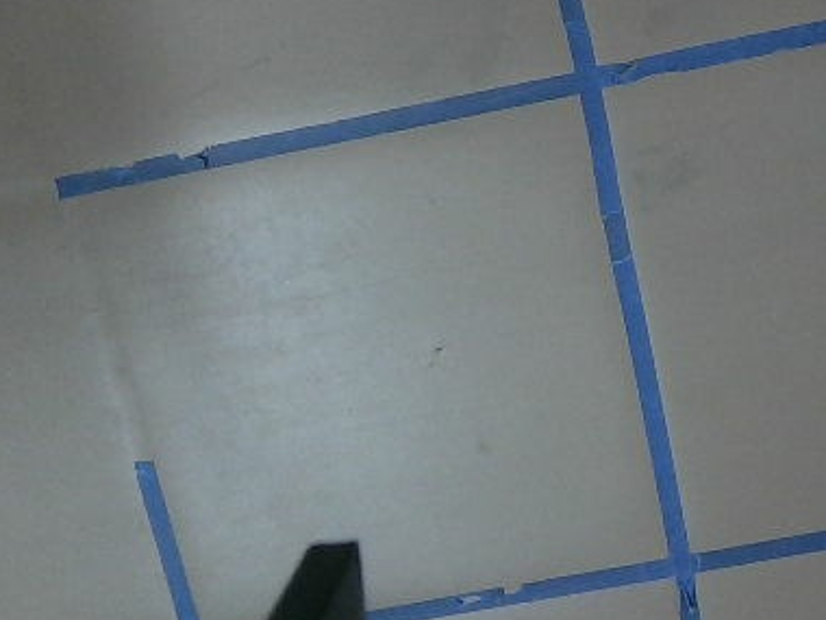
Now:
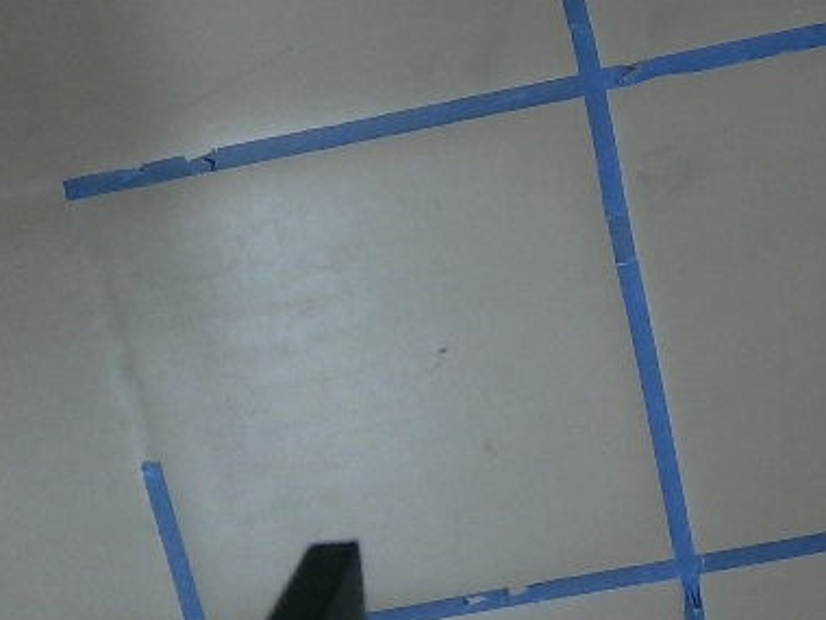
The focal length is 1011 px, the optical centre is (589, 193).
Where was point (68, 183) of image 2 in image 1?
[60, 181]
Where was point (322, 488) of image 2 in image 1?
[317, 487]
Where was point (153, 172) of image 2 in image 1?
[146, 171]
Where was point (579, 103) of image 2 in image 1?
[574, 101]
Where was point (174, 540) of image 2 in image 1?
[168, 540]
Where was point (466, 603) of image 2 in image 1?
[460, 603]
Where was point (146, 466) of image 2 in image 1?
[140, 465]
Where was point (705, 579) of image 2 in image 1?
[701, 579]
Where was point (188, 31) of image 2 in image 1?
[181, 29]
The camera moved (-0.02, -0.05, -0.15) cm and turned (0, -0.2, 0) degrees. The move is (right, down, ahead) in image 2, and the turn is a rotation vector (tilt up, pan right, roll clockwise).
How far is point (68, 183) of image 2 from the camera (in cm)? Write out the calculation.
Same point in image 1: (60, 181)
Lens distortion: small
Without the rotation = (60, 181) rotated by (0, 0.2, 0) degrees = (64, 181)
Parallax in x = 64 − 68 = -4 px, too small to triangulate
Estimated depth ≈ 47.0 cm
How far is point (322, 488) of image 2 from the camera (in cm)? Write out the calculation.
Same point in image 1: (317, 487)
Lens distortion: small
Without the rotation = (317, 487) rotated by (0, 0.2, 0) degrees = (321, 487)
Parallax in x = 321 − 322 = -1 px, too small to triangulate
Estimated depth ≈ 49.3 cm
